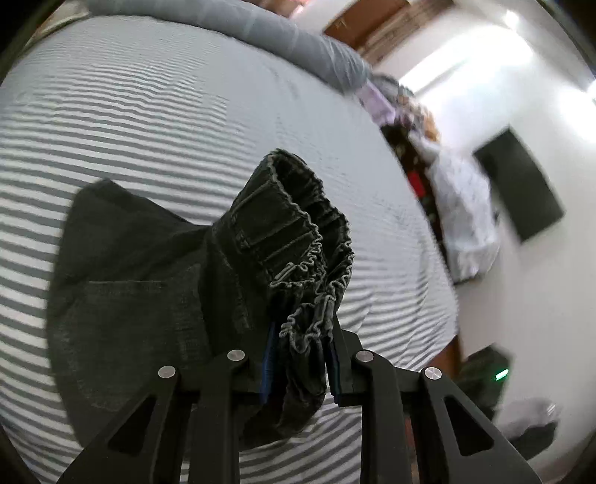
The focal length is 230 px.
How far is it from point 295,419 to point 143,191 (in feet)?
0.78

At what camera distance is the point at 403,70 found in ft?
6.71

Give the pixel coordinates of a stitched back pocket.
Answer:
[141, 317]

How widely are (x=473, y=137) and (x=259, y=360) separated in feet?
7.98

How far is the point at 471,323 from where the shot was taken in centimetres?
143.5

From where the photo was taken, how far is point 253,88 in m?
0.41

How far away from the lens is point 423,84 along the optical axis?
1.84 meters

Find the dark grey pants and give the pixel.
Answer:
[123, 298]

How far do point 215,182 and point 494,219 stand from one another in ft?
6.07

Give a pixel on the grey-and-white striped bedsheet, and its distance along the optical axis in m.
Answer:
(148, 111), 0.225 m

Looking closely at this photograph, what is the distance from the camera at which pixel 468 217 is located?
47.01 inches

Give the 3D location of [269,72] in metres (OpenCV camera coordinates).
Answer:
(-0.087, -0.523, 0.511)

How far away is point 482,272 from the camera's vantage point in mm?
1268

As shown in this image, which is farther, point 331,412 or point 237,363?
point 331,412

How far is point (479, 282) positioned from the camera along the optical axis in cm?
141.9

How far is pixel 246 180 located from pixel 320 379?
256 millimetres

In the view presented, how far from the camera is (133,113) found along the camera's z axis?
20.7 cm

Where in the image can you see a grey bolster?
(279,33)

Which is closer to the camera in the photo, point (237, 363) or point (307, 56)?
point (237, 363)

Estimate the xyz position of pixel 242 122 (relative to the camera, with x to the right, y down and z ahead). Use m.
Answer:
(-0.095, -0.218, 0.333)

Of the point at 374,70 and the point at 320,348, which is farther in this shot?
the point at 374,70
